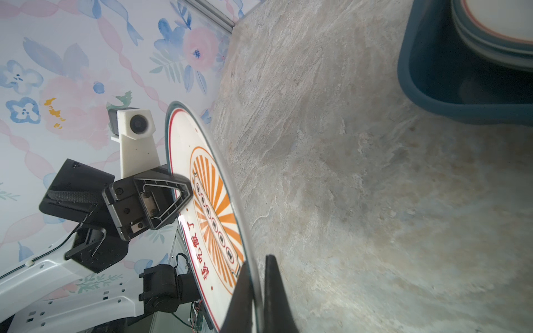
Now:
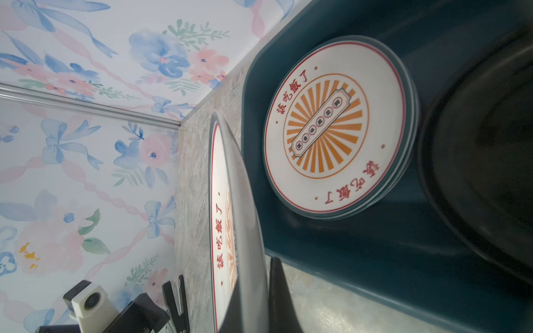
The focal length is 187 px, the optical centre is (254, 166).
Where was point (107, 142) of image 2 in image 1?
[151, 15]
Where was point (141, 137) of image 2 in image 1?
[188, 26]
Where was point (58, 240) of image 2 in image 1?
[85, 108]
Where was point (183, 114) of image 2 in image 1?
[244, 9]
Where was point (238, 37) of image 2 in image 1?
out of view
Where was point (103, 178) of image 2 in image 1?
[140, 58]
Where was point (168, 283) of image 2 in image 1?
hidden
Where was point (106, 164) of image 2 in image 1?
[146, 42]
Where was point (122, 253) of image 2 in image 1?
hidden
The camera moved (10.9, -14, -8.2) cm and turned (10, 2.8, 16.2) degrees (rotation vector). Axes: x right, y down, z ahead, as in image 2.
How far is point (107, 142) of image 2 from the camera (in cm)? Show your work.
Same point in image 1: (151, 15)
Lens distortion: small, but non-square pixels can throw off triangulation
Depth ≈ 71.4 cm
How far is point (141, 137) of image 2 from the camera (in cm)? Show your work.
Same point in image 1: (188, 26)
Lens distortion: small, but non-square pixels can throw off triangulation
Depth ≈ 78.3 cm
